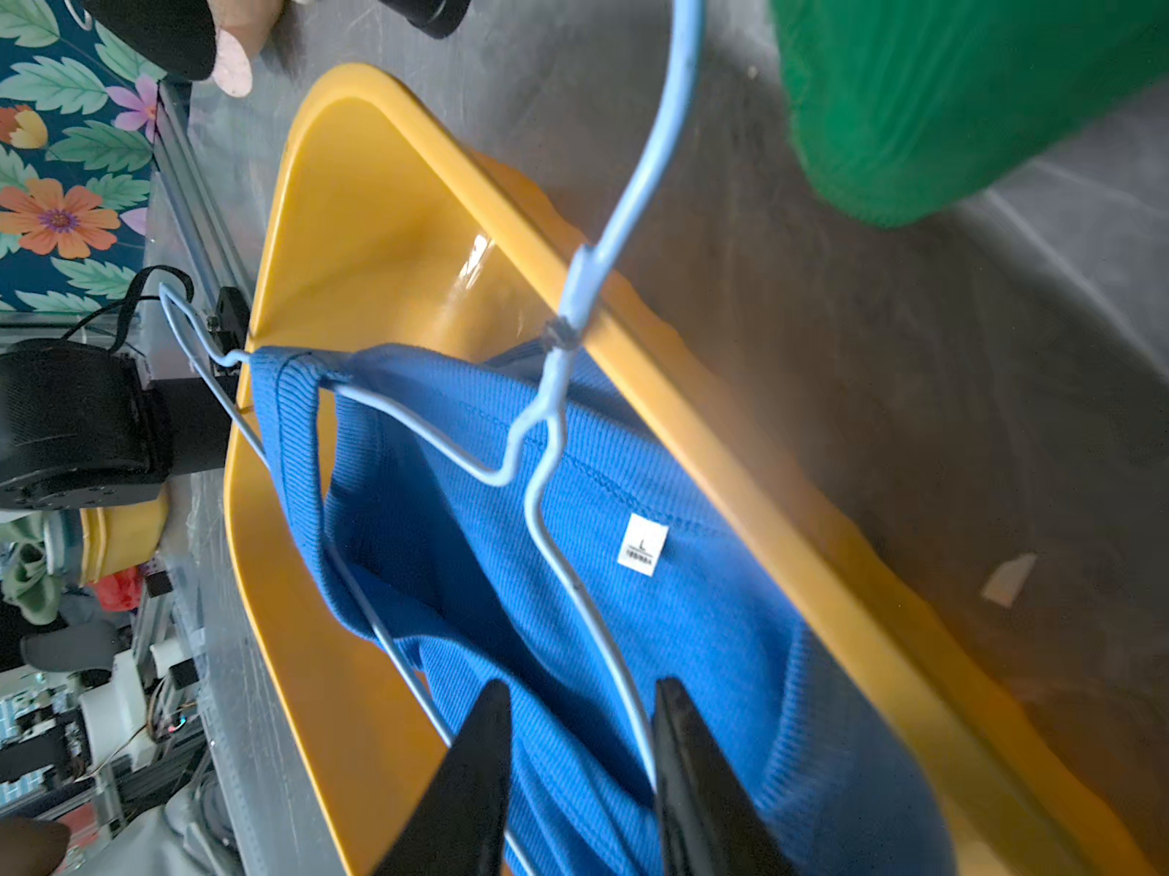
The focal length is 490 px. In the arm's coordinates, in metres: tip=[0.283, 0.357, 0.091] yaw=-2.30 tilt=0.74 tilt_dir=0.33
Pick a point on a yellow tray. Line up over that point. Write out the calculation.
Yellow tray: at (420, 247)
Spot straight below the gripper: (703, 590)
Error right in the image ≈ -0.123 m
Error up in the image ≈ 0.105 m
Image right, in the arm's axes = (cos(yaw), sin(yaw)) = (cos(-2.30), sin(-2.30)) = (-0.666, -0.746)
Image up, in the arm's axes = (-sin(yaw), cos(yaw)) = (0.746, -0.666)
Move = error right × image right + error up × image up = -0.123 × (-0.666, -0.746) + 0.105 × (0.746, -0.666) = (0.160, 0.022) m
Goal = tip + move = (0.283, 0.357) + (0.160, 0.022) = (0.443, 0.379) m
Length of the move = √(0.160² + 0.022²) = 0.162 m
Lined up before the move (within 0.02 m)? 0.162 ≥ 0.02, so no
